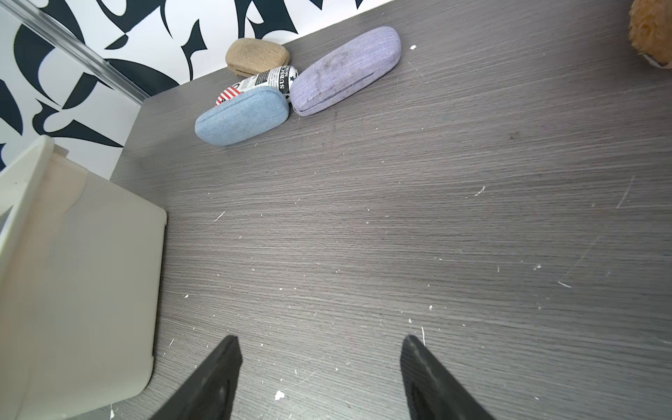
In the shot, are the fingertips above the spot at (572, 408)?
Yes.
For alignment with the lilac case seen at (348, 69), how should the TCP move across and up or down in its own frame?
Right by 2.9 centimetres; up by 10.6 centimetres.
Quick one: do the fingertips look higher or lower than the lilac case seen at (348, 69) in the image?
Lower.
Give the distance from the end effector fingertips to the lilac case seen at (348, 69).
30.6 centimetres.
